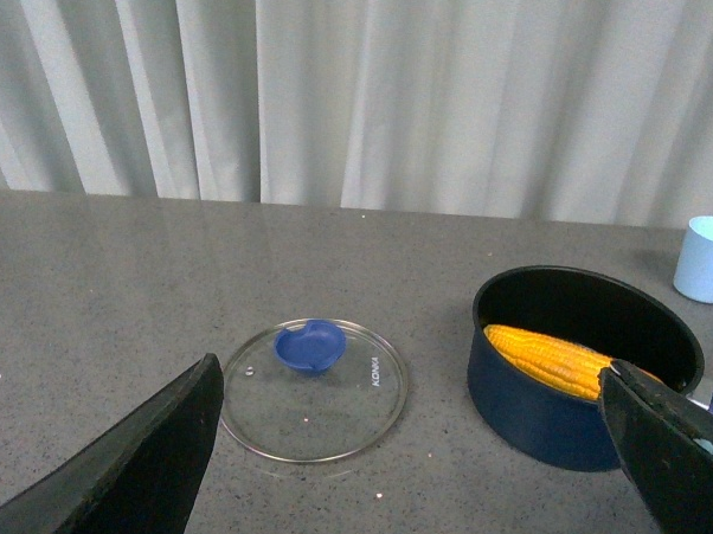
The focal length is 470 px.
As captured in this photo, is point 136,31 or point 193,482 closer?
point 193,482

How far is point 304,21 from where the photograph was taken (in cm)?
61.1

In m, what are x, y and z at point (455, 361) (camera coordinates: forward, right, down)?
(0.448, 0.094, 0.090)

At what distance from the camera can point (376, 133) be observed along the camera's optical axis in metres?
0.673

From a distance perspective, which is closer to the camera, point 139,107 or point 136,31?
point 136,31

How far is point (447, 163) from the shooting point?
68.7 centimetres

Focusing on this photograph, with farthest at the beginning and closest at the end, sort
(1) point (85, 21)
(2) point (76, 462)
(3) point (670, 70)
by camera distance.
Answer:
(1) point (85, 21) → (3) point (670, 70) → (2) point (76, 462)

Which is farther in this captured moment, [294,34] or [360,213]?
[360,213]

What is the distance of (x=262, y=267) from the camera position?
1.963 ft

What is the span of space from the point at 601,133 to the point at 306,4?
423mm

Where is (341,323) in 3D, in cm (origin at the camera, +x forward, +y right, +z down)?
(49.0, -1.5, 5.9)

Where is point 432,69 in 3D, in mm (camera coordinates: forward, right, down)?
(636, 103, -266)

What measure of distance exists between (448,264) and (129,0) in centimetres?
52.1

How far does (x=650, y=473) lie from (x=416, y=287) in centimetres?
47.4

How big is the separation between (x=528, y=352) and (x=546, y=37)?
0.424 meters

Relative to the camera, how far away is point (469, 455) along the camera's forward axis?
0.358m

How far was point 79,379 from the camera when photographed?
1.408 ft

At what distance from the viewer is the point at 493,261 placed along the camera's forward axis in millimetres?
609

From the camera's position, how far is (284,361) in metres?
0.376

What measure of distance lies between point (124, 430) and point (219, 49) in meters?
0.661

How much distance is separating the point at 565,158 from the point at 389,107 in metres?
0.262

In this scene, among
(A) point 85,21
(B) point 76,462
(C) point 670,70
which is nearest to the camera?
(B) point 76,462

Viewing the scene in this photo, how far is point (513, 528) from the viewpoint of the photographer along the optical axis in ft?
1.014
